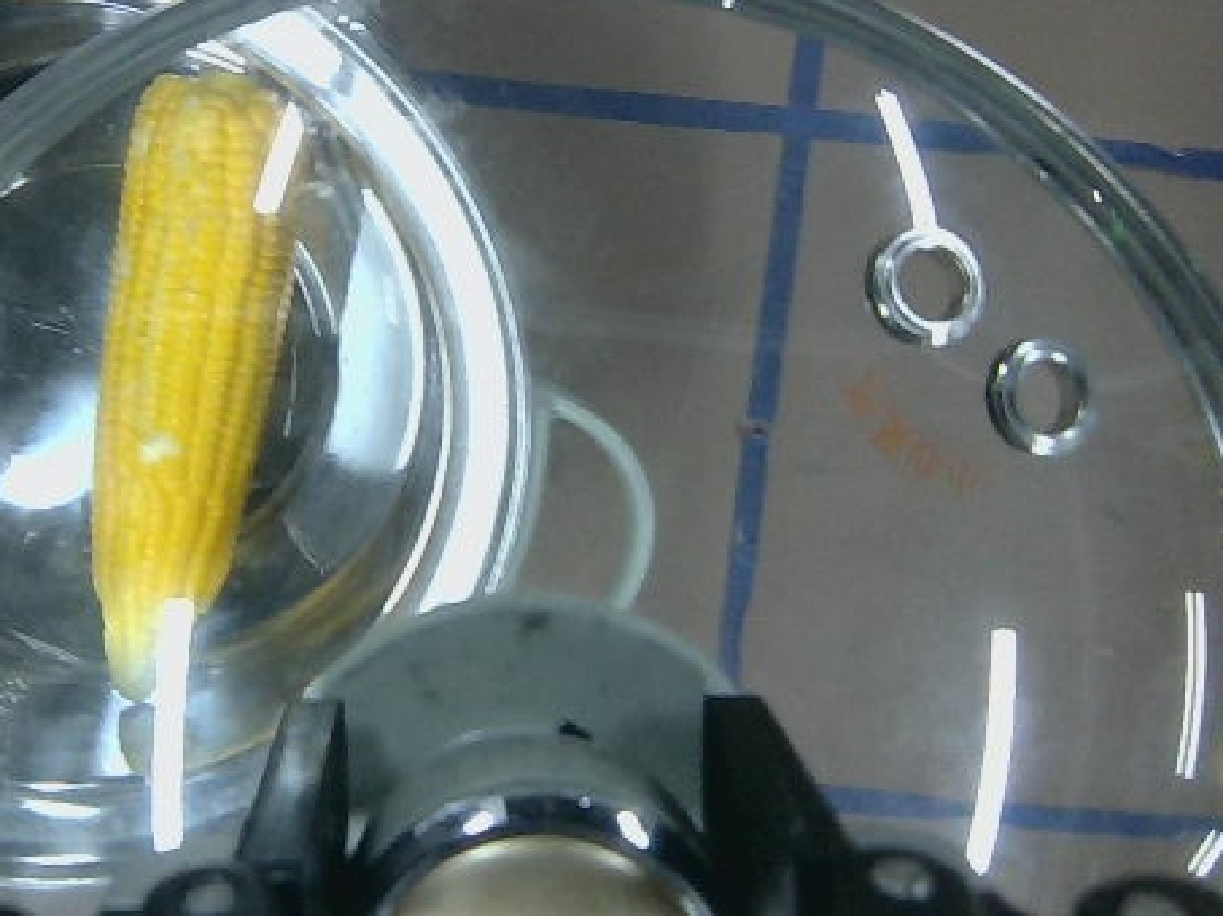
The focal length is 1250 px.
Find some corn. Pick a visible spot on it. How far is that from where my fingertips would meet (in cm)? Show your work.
Where the fingertips would meet: pixel (521, 769), depth ~ 16.0 cm
Corn: pixel (203, 233), depth ~ 33.2 cm
Ahead = object depth - fingertip depth = 33.2 - 16.0 = 17.2 cm
Right of the fingertips ~ -7.1 cm
Down from the fingertips ~ -8.1 cm
Total distance = sqrt(ahead**2 + right**2 + down**2) = sqrt(17.2**2 + (-7.1)**2 + (-8.1)**2) = 20.3 cm
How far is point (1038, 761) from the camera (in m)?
0.446
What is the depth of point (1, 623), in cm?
34.5
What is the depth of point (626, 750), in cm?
14.8
